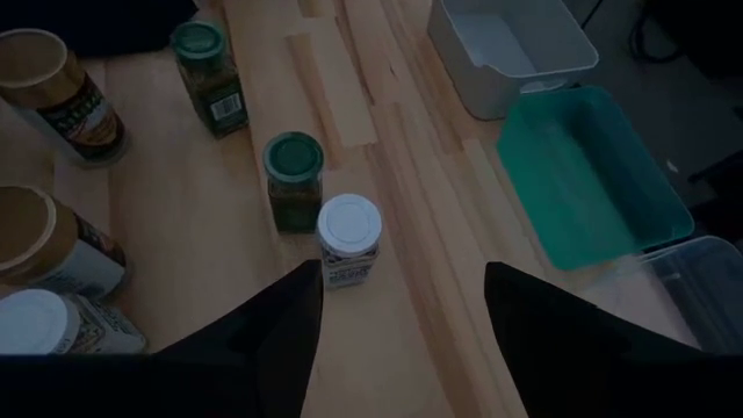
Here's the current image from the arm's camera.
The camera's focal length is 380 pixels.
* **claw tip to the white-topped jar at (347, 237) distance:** 15.4 centimetres.
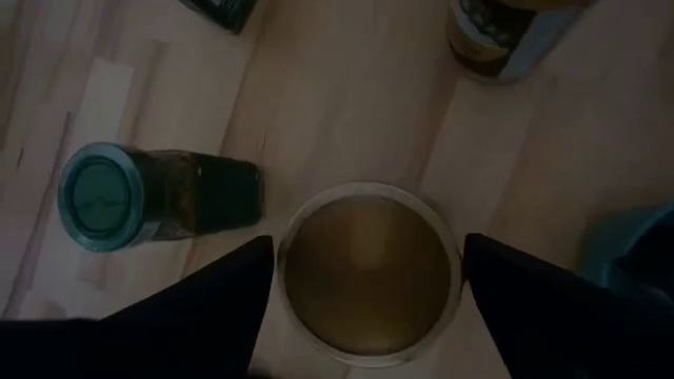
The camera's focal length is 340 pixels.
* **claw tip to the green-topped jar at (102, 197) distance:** 11.1 centimetres.
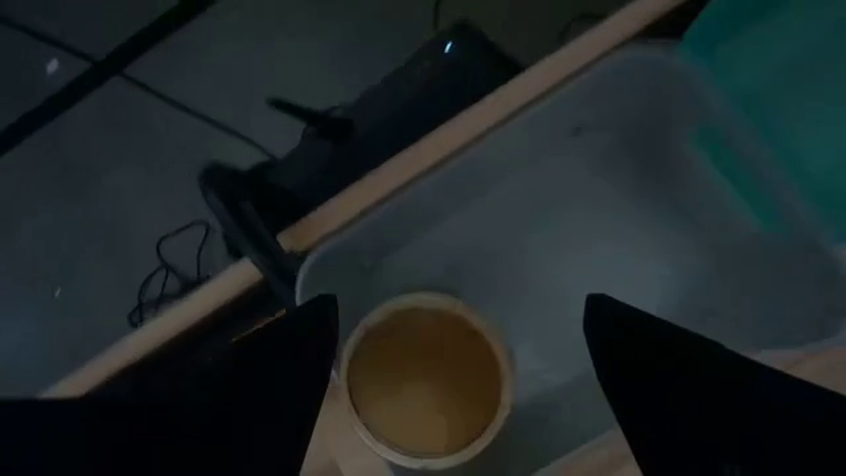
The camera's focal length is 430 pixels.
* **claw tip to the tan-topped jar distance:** 4.8 centimetres.
